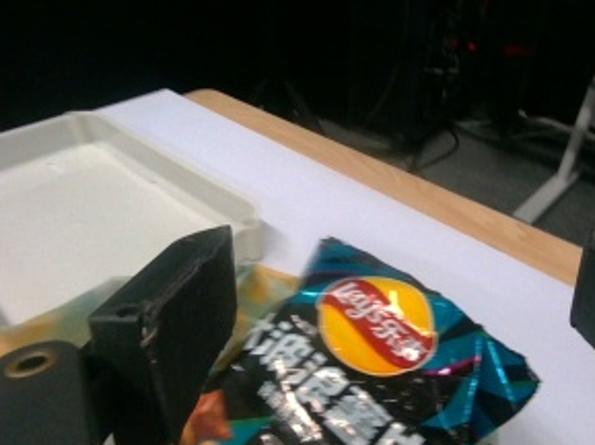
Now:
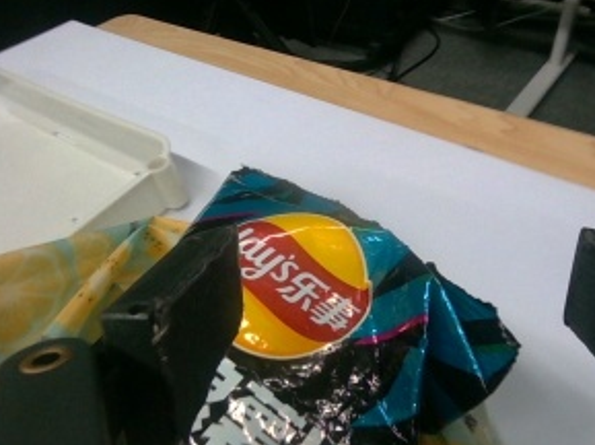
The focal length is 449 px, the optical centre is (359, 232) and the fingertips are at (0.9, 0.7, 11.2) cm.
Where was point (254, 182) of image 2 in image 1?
[343, 250]
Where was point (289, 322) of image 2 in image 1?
[378, 351]
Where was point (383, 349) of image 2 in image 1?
[442, 378]
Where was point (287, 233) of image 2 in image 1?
[379, 290]
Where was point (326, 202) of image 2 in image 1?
[399, 273]
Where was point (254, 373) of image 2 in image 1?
[355, 381]
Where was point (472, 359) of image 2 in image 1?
[506, 388]
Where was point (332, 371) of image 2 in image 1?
[407, 388]
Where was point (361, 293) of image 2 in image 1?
[428, 339]
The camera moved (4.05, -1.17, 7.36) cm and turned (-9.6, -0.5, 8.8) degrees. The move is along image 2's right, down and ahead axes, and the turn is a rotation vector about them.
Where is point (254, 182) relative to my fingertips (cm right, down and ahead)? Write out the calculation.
Match in image 1: (343, 250)
Lens distortion: small
Without the rotation = (343, 250) rotated by (9.6, 0.5, -8.8) degrees = (344, 177)
Shift in x = 344 - 254 = 90 px
Pixels from centre = 344 - 359 = -15 px
Depth = (focal length * move right - pixels from centre * move ahead) / shift = (449 * 4.05 - (-15) * 7.36) / 90 = (1818.45 - (-110.4)) / 90 = 1928.85 / 90 = 21.4 cm
Right of the camera = (x - centre x) * depth / focal length = (254 - 359) * 21.4 / 449 = -5.0 cm
Down from the camera = (y - centre y) * depth / focal length = (182 - 232) * 21.4 / 449 = -2.4 cm
From the fingertips = (right, down, depth) - fingertips = (-5.0, -2.4, 21.4) - (0.9, 0.7, 11.2) = (-5.9, -3.1, 10.2) cm
Between the fingers? no
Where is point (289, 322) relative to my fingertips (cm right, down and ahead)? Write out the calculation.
Match in image 1: (378, 351)
Lens distortion: small
Without the rotation = (378, 351) rotated by (9.6, 0.5, -8.8) degrees = (393, 269)
Shift in x = 393 - 289 = 104 px
Pixels from centre = 393 - 359 = 34 px
Depth = (focal length * move right - pixels from centre * move ahead) / shift = (449 * 4.05 - 34 * 7.36) / 104 = (1818.45 - 250.24) / 104 = 1568.21 / 104 = 15.1 cm
Right of the camera = (x - centre x) * depth / focal length = (289 - 359) * 15.1 / 449 = -2.4 cm
Down from the camera = (y - centre y) * depth / focal length = (322 - 232) * 15.1 / 449 = 3.0 cm
From the fingertips = (right, down, depth) - fingertips = (-2.4, 3.0, 15.1) - (0.9, 0.7, 11.2) = (-3.3, 2.3, 3.9) cm
Between the fingers? no
